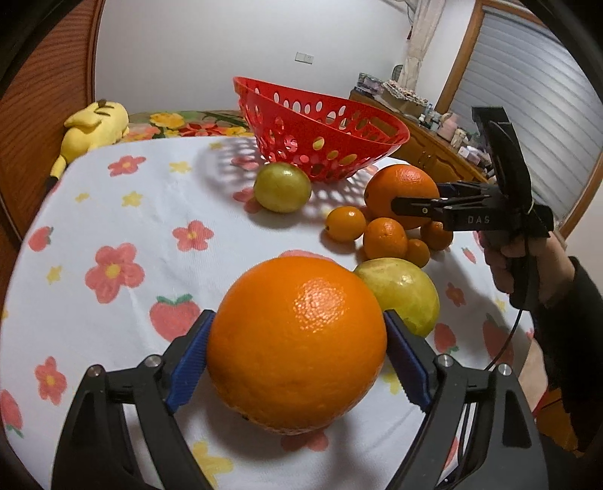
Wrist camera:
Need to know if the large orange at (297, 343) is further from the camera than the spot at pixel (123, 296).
No.

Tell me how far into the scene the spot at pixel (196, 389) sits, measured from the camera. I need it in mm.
About 106mm.

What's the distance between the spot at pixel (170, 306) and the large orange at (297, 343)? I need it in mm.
About 104mm.

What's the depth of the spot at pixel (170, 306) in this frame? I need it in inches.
About 5.3in.

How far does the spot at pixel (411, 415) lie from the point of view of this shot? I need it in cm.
About 12.2cm.

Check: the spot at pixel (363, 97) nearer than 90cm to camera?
No.

